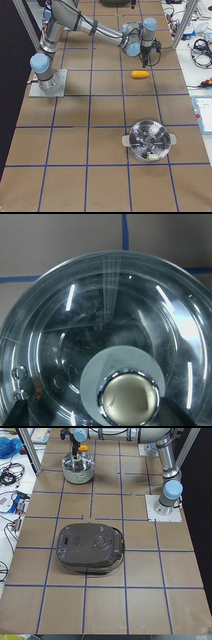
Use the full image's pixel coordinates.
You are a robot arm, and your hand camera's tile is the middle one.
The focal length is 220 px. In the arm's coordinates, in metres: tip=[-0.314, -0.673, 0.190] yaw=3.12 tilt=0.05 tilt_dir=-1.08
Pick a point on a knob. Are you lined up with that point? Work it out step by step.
Knob: pixel (128, 400)
Where the gripper would land: (92, 403)
Offset right in the picture ≈ 0.024 m
Offset up in the picture ≈ 0.009 m
Picture right, in the arm's axes = (cos(yaw), sin(yaw)) = (cos(3.12), sin(3.12)) = (-1.000, 0.022)
Picture up, in the arm's axes = (-sin(yaw), cos(yaw)) = (-0.022, -1.000)
Move = offset right × picture right + offset up × picture up = 0.024 × (-1.000, 0.022) + 0.009 × (-0.022, -1.000) = (-0.024, -0.008) m
Goal = tip + move = (-0.314, -0.673) + (-0.024, -0.008) = (-0.338, -0.681) m
Length of the move = √((-0.024)² + (-0.008)²) = 0.025 m
Lined up (within 0.02 m)? 0.025 ≥ 0.02, so no
